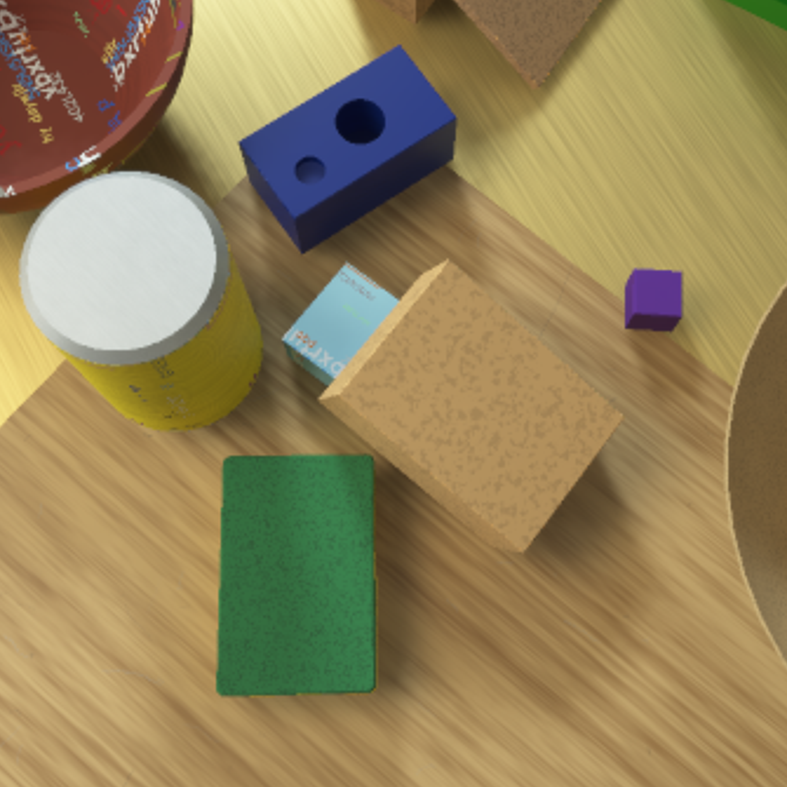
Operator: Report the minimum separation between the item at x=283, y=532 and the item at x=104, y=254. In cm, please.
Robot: 2.2
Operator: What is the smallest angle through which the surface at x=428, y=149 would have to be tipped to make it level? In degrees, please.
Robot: 89
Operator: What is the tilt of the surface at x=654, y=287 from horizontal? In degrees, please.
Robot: 0
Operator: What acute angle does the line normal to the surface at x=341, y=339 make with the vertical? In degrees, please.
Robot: 0
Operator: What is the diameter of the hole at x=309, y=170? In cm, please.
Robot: 1.3
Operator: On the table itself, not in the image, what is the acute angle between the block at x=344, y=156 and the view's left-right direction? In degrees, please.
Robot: 35
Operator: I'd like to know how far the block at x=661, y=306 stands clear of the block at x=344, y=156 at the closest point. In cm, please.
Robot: 10.0
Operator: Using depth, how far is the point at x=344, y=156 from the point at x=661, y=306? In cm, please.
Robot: 15.3
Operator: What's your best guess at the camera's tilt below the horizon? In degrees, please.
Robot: 75
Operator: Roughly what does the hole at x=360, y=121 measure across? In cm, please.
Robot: 2.2
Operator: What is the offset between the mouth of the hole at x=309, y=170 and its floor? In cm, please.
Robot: 0.5
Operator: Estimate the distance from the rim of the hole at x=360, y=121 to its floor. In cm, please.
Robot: 2.9
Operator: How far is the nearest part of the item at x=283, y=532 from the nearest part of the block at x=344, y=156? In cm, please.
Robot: 9.9
